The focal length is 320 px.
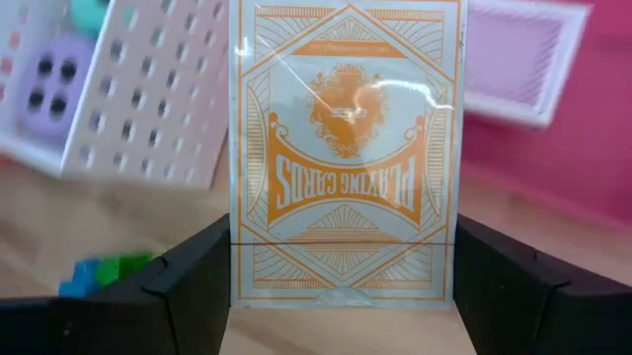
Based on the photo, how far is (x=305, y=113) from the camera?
8.9cm

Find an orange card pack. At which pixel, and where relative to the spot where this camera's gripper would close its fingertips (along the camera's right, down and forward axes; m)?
[346,148], offset (-0.002, -0.026, -0.020)

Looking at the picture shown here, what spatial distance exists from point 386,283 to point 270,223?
38 millimetres

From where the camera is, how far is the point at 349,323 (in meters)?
0.227

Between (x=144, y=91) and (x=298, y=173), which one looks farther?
(x=144, y=91)

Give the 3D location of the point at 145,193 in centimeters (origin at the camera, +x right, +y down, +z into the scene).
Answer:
(-16.0, 1.7, 30.3)

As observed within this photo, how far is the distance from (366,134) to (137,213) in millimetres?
285

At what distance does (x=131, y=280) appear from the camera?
0.063m

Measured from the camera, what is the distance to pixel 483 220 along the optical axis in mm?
207

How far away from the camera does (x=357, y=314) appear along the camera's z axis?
0.741ft

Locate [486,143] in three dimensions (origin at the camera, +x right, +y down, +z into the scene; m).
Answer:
(0.113, -0.021, 0.212)

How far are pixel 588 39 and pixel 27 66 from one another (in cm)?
39.7

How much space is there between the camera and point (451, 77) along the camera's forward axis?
88 mm

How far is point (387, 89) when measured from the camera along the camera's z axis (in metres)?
0.088

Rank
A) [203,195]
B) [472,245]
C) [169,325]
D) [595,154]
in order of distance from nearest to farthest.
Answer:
[169,325] < [472,245] < [595,154] < [203,195]

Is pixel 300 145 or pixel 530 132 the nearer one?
pixel 300 145

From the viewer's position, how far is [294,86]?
0.290 ft

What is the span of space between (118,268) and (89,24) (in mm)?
190
